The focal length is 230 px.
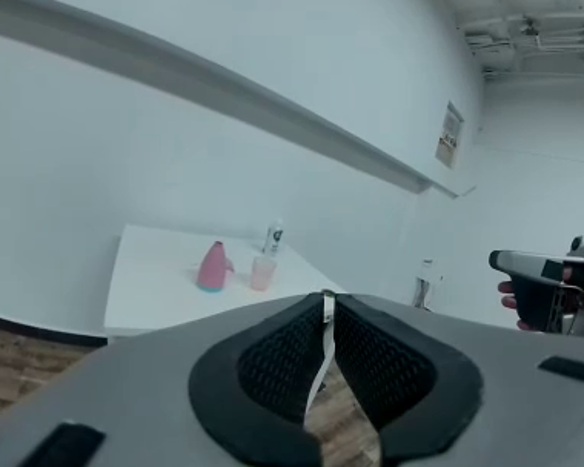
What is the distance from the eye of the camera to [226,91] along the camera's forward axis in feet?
3.08

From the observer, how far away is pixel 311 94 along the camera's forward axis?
972 mm

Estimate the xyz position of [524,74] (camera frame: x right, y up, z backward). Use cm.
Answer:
(255.4, 165.6, -136.6)

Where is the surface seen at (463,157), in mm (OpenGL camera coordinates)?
(1830, 759, -1965)

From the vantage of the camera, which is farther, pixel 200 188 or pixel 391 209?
pixel 391 209

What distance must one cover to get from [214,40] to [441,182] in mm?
2102

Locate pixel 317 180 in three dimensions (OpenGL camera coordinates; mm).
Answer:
(148, 315, -1352)

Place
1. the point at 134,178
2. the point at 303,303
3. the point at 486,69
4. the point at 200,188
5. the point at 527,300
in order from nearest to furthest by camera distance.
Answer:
the point at 303,303
the point at 527,300
the point at 134,178
the point at 200,188
the point at 486,69

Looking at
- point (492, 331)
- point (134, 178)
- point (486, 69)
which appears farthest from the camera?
point (486, 69)

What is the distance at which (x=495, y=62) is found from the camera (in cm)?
146.7

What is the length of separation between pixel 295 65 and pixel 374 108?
22.39 inches

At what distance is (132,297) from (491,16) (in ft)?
9.58

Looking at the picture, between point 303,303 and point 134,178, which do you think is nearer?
point 303,303

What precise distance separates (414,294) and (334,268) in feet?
4.50

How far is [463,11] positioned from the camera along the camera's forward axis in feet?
3.71

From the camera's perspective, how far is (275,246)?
1109mm

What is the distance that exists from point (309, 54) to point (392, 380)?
1.20 m

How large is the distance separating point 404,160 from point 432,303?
70.44 inches

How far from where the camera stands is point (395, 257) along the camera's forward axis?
2.06 metres

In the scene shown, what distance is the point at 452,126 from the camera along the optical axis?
170.7 centimetres

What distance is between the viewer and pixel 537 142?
1449 millimetres

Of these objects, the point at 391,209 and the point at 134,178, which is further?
the point at 391,209

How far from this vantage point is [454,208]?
2.22m
